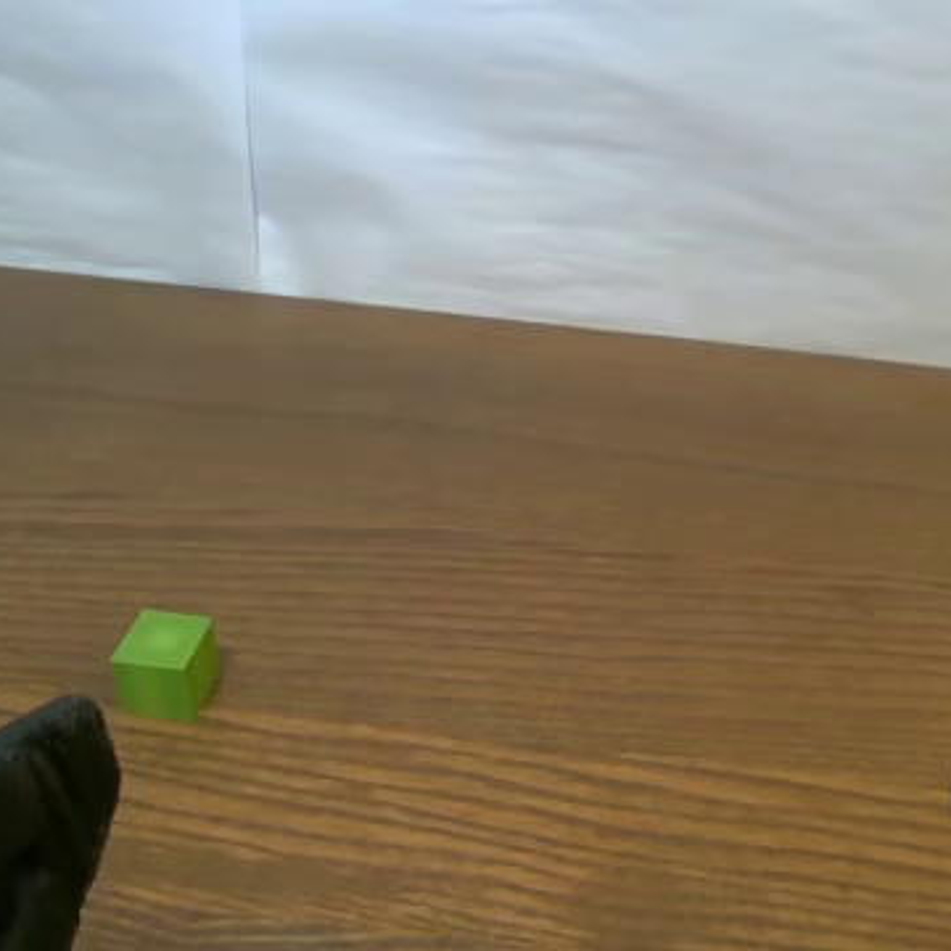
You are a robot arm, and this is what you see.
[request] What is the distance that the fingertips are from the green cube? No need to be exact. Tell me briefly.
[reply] I'd put it at 23 cm.
